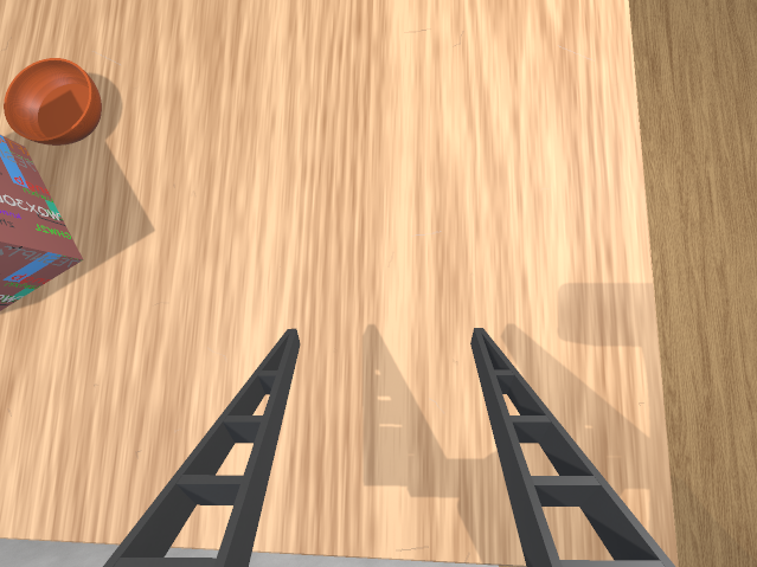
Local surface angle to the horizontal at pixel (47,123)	0 degrees
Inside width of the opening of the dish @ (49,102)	2.2 in
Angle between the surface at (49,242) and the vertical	0 degrees
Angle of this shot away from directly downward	8 degrees
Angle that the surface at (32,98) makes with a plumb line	32 degrees
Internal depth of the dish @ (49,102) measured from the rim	0.6 in
